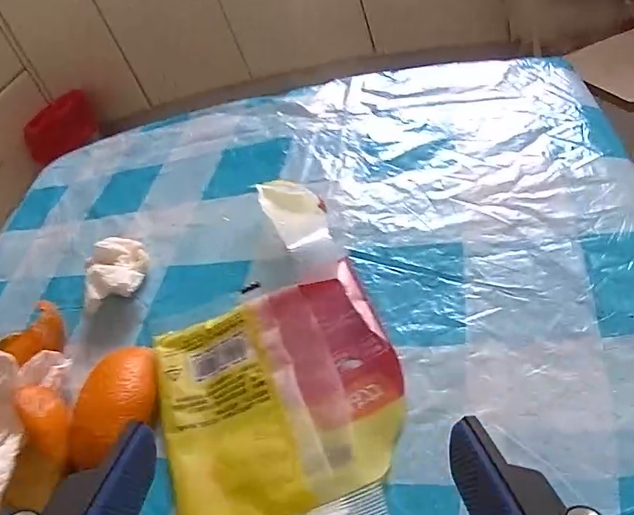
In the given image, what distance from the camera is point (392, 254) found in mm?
225

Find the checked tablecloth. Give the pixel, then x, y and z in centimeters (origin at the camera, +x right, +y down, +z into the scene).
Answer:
(497,221), at (8.7, -1.9, 21.9)

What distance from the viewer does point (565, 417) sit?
14.5cm

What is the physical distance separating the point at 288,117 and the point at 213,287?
0.523 feet

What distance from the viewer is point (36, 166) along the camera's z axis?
4.538ft

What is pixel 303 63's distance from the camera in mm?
1274

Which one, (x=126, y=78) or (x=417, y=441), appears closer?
(x=417, y=441)

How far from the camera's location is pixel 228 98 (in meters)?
1.389

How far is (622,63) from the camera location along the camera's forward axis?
1.960ft

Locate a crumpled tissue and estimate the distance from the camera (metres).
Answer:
[118,267], 0.257 metres

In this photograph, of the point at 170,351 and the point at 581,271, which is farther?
the point at 170,351

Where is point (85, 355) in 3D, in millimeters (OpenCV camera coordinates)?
(-130, 53, 241)

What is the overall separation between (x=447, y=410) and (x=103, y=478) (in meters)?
0.122

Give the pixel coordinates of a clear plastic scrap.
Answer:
(296,221)

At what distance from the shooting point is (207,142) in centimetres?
35.9

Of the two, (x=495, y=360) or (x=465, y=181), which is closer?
(x=495, y=360)

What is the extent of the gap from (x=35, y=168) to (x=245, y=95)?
74.5cm

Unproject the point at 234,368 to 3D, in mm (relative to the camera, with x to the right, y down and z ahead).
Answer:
(-35, 46, 194)

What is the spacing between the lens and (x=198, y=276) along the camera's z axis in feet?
0.841

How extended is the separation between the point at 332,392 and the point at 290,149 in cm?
18.9
